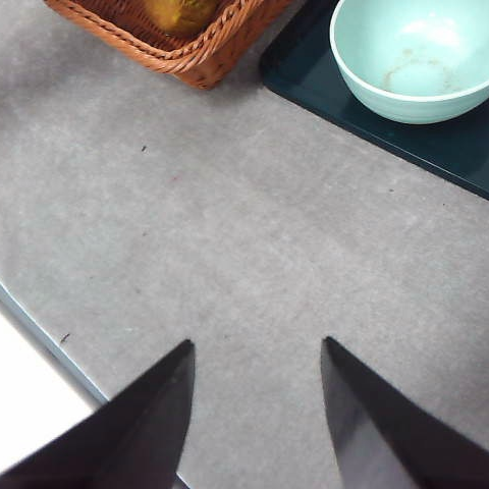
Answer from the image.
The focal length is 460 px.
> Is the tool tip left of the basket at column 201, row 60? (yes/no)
No.
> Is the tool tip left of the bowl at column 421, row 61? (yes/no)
Yes.
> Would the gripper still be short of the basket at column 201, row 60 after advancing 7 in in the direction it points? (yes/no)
Yes.
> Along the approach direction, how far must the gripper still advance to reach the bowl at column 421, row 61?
~0.26 m.
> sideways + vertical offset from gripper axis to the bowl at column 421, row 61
Right: 0.12 m and up: 0.07 m.
